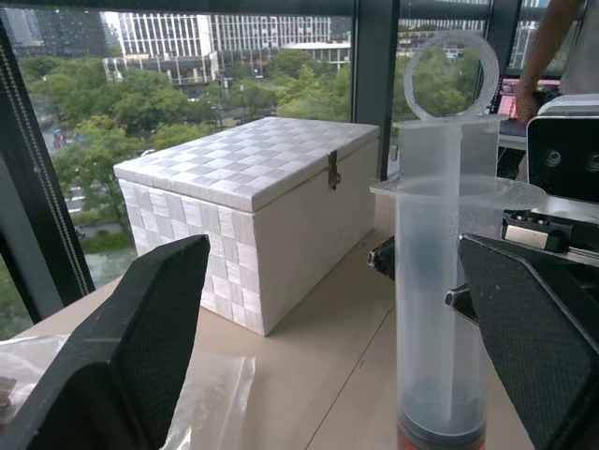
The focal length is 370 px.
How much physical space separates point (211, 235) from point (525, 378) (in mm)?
347

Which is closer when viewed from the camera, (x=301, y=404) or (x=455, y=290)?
(x=455, y=290)

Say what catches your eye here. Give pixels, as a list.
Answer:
- dark stopper (442,437)

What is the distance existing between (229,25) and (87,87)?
0.390 meters

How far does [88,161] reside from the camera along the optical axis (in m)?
0.721

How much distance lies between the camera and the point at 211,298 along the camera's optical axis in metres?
0.439

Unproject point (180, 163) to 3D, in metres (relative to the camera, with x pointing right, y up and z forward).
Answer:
(-0.138, 0.071, 0.424)

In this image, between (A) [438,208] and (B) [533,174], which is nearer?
(A) [438,208]

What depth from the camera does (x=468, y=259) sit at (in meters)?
0.099

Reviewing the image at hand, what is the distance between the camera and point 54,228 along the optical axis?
59.3 centimetres

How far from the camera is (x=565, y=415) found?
2.47 inches

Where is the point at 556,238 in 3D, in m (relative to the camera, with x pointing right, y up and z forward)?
(0.099, -0.005, 0.143)

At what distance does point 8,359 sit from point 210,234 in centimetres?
19.4

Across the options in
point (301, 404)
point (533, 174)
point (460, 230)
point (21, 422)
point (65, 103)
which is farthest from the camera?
point (65, 103)

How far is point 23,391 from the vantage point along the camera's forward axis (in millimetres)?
266

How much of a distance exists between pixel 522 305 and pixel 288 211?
12.72 inches

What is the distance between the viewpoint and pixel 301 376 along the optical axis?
36.2 cm

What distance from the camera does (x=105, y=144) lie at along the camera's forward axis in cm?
75.0
